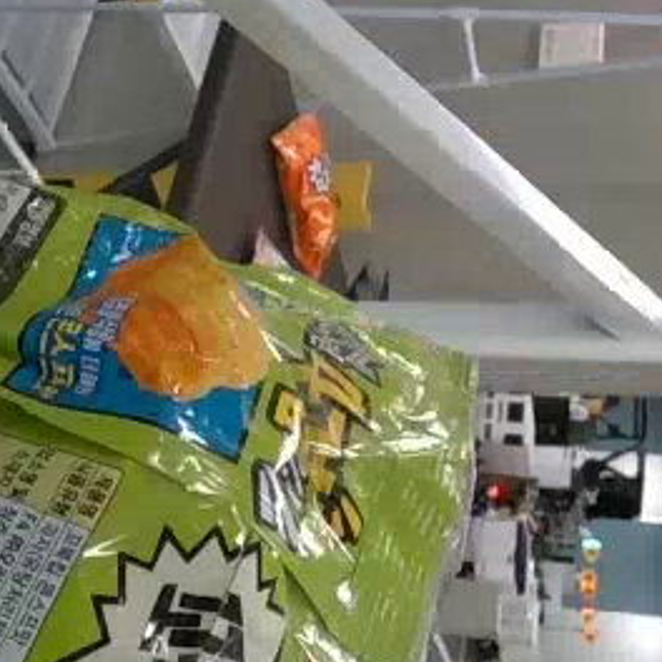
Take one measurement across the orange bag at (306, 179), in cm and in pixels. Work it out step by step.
Actual span ≈ 23.7 cm
Edges: (294, 118), (323, 263)
Span in pixels = sqrt((323 - 294)^2 + (263 - 118)^2) = 148 px
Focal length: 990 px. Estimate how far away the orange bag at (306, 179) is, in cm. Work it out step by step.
Depth = focal length * actual span / span in pixels = 990 * 23.7 / 148 = 158.5 cm
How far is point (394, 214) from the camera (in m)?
1.953
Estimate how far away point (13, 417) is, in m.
0.163
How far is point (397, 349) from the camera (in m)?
0.205
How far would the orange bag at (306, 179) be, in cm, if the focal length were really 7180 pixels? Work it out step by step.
Depth = focal length * actual span / span in pixels = 7180 * 23.7 / 148 = 1149.8 cm
